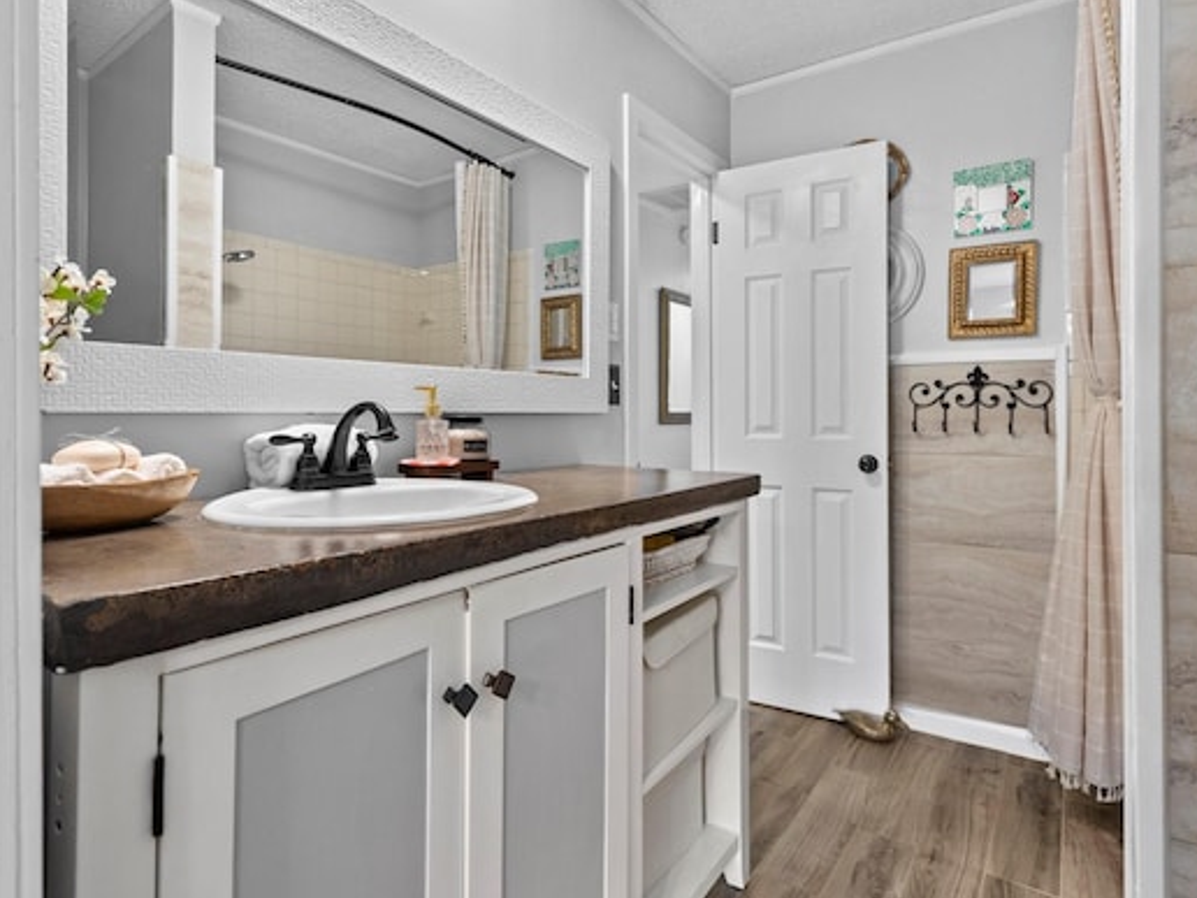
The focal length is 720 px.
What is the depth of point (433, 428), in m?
1.548
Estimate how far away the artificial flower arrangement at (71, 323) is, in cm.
97.8
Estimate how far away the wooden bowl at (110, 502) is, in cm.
87.4
